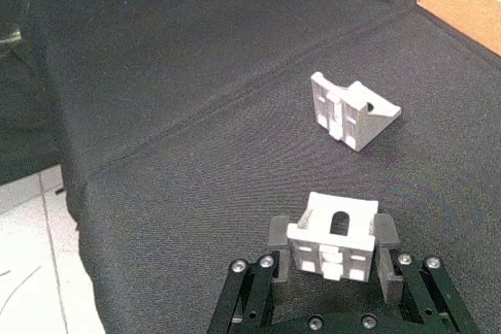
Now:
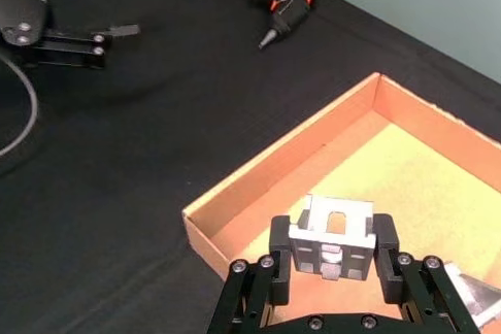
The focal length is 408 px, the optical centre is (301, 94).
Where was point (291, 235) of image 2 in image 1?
on the gripper
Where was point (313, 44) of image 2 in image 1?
out of view
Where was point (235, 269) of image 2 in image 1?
on the gripper
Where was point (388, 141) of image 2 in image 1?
out of view
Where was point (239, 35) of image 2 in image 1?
out of view
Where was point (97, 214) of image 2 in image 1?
out of view
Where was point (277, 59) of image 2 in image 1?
out of view
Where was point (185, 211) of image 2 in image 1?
out of view
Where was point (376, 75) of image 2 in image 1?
out of view
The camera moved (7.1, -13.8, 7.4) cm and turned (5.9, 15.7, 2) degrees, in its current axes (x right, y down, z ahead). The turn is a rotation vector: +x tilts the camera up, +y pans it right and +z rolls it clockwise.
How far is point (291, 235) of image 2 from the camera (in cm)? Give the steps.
Same point in image 1: it moves with the camera, so can't triangulate
Estimated depth ≈ 14.8 cm
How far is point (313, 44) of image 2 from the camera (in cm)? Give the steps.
Same point in image 1: out of view, so can't triangulate
Estimated depth ≈ 44.6 cm
